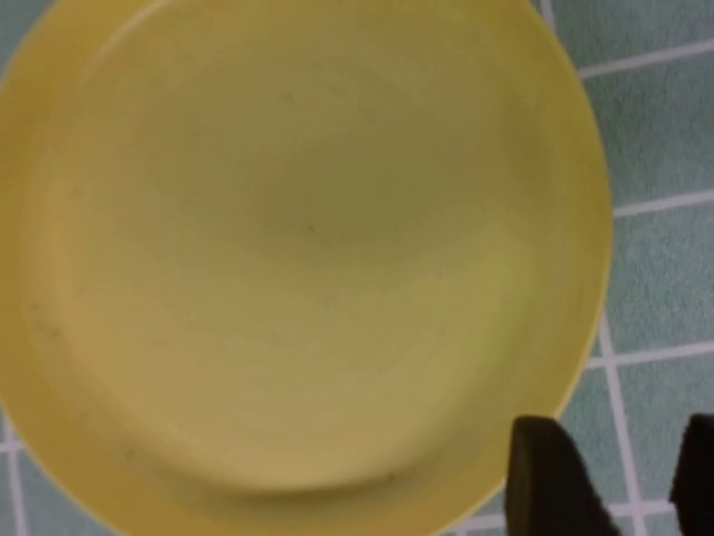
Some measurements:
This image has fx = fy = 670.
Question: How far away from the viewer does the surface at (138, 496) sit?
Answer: Roughly 21.7 cm from the viewpoint.

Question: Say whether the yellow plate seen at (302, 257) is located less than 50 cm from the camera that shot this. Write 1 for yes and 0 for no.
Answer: 1

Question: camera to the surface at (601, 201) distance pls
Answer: Looks like 18.6 cm.

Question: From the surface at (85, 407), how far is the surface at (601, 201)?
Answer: About 17.2 cm apart.

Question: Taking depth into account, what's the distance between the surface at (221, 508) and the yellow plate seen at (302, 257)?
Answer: Around 8.4 cm, point to point.

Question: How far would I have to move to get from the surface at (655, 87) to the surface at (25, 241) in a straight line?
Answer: They're about 19.8 cm apart.

